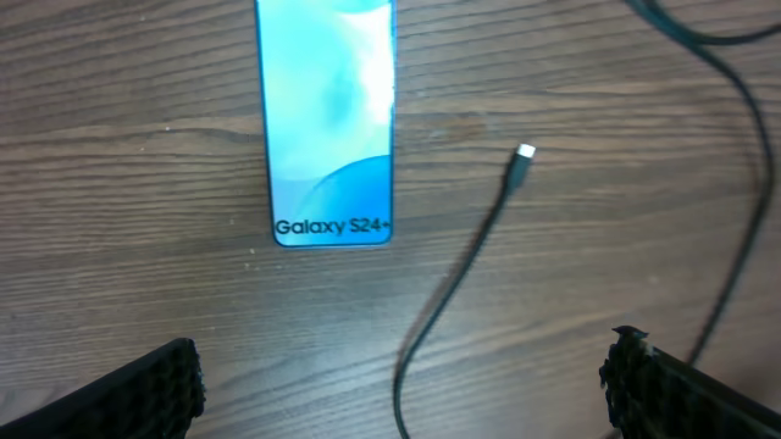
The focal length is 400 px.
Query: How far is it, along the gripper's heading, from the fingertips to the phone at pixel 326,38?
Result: 171 millimeters
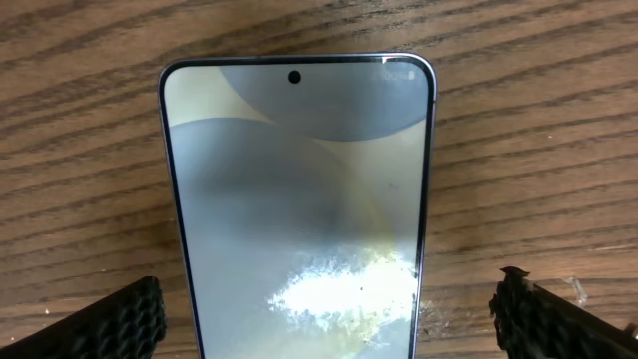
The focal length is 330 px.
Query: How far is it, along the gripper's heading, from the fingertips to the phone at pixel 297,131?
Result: 18 millimeters
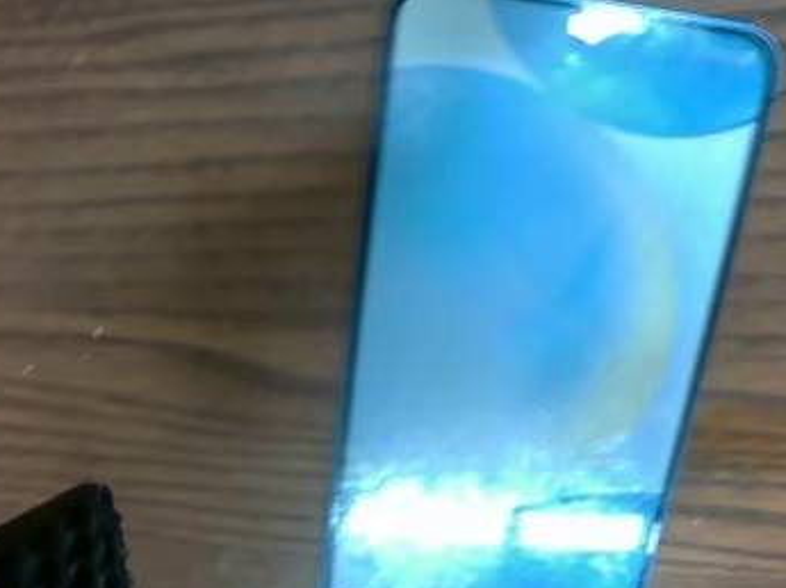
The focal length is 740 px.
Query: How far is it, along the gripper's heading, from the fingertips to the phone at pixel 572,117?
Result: 70 millimeters
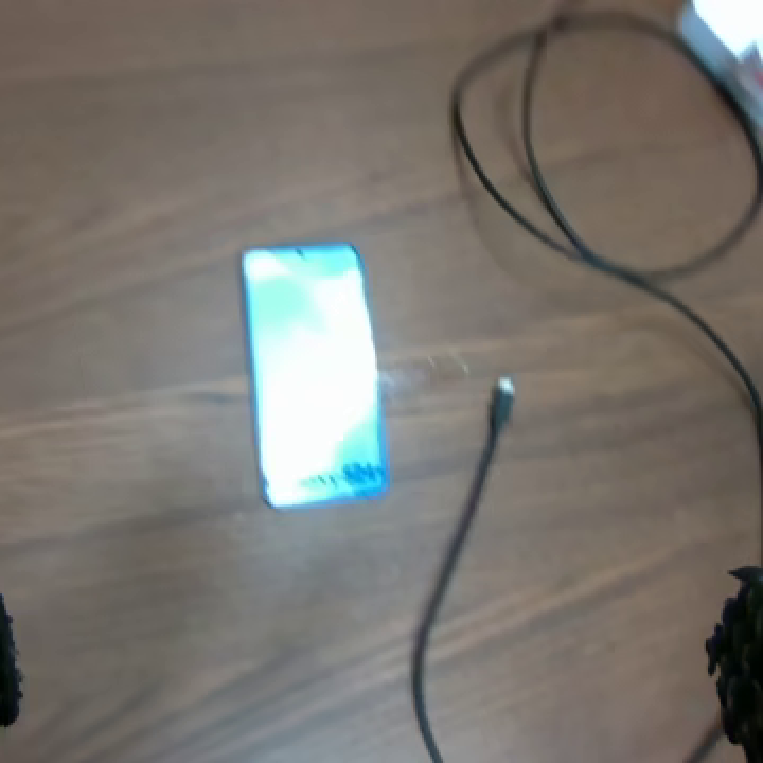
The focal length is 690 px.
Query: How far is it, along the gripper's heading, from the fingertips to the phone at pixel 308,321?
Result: 333 millimeters
